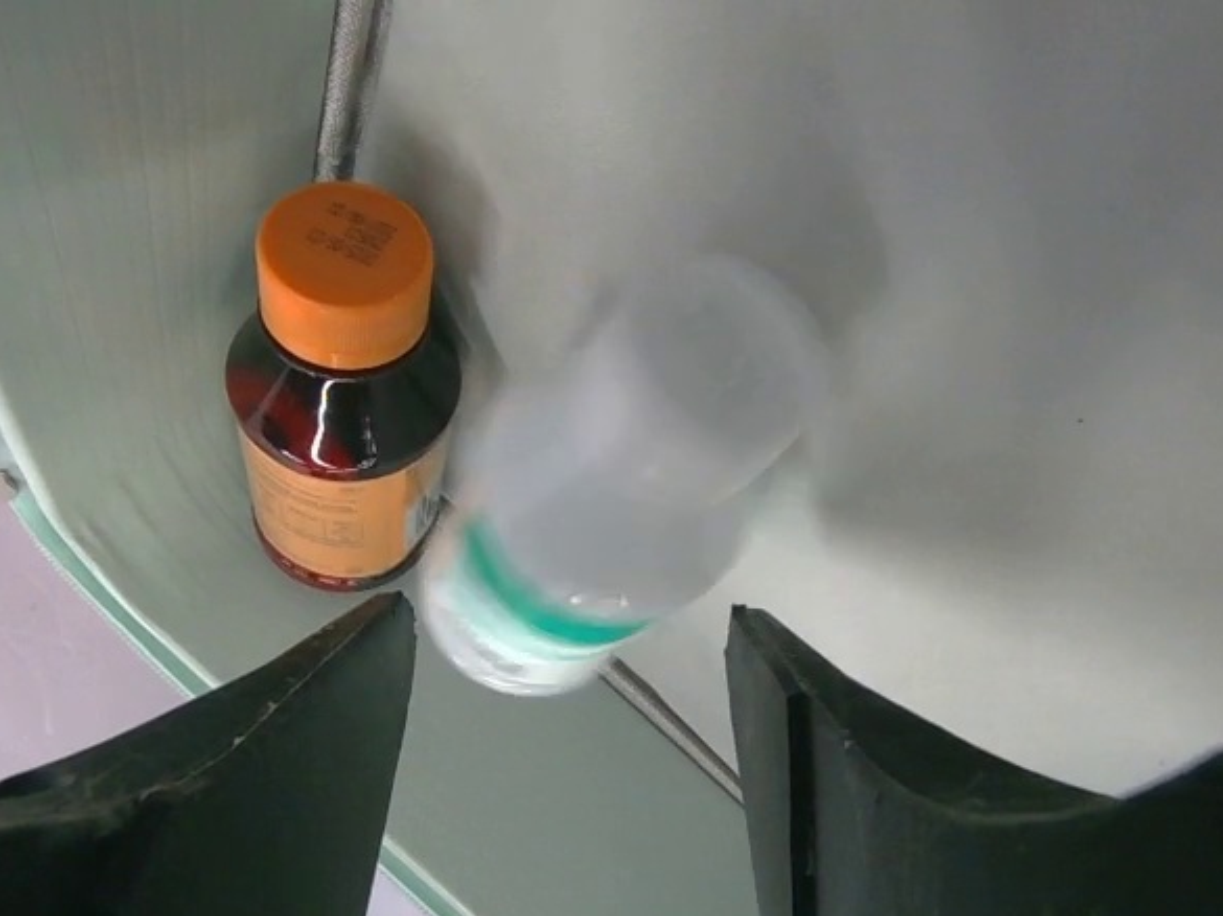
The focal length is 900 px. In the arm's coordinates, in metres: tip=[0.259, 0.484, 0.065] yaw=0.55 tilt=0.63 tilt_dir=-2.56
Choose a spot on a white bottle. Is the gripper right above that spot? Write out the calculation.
White bottle: pixel (544, 584)
Where the gripper would land: (609, 560)
Offset right in the picture ≈ -0.008 m
Offset up in the picture ≈ -0.006 m
Picture right, in the arm's axes = (cos(yaw), sin(yaw)) = (cos(0.55), sin(0.55)) = (0.853, 0.523)
Picture up, in the arm's axes = (-sin(yaw), cos(yaw)) = (-0.523, 0.853)
Move = offset right · picture right + offset up · picture up = -0.008 · (0.853, 0.523) + (-0.006) · (-0.523, 0.853) = (-0.004, -0.009) m
Goal = tip + move = (0.259, 0.484) + (-0.004, -0.009) = (0.255, 0.475) m
Distance to move = √((-0.004)² + (-0.009)²) = 0.010 m
Lined up (within 0.02 m)? 0.010 < 0.02, so yes
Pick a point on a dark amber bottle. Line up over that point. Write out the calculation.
Dark amber bottle: pixel (339, 364)
Where the gripper would land: (609, 560)
Offset right in the picture ≈ -0.048 m
Offset up in the picture ≈ 0.027 m
Picture right, in the arm's axes = (cos(yaw), sin(yaw)) = (cos(0.55), sin(0.55)) = (0.853, 0.523)
Picture up, in the arm's axes = (-sin(yaw), cos(yaw)) = (-0.523, 0.853)
Move = offset right · picture right + offset up · picture up = -0.048 · (0.853, 0.523) + 0.027 · (-0.523, 0.853) = (-0.055, -0.002) m
Goal = tip + move = (0.259, 0.484) + (-0.055, -0.002) = (0.204, 0.482) m
Distance to move = √((-0.055)² + (-0.002)²) = 0.055 m
Lined up before the move (within 0.02 m)? 0.055 ≥ 0.02, so no
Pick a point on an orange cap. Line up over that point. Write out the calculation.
Orange cap: pixel (345, 260)
Where the gripper would land: (609, 560)
Offset right in the picture ≈ -0.051 m
Offset up in the picture ≈ 0.042 m
Picture right, in the arm's axes = (cos(yaw), sin(yaw)) = (cos(0.55), sin(0.55)) = (0.853, 0.523)
Picture up, in the arm's axes = (-sin(yaw), cos(yaw)) = (-0.523, 0.853)
Move = offset right · picture right + offset up · picture up = -0.051 · (0.853, 0.523) + 0.042 · (-0.523, 0.853) = (-0.065, 0.009) m
Goal = tip + move = (0.259, 0.484) + (-0.065, 0.009) = (0.194, 0.493) m
Distance to move = √((-0.065)² + 0.009²) = 0.066 m
Lined up before the move (within 0.02 m)? 0.066 ≥ 0.02, so no
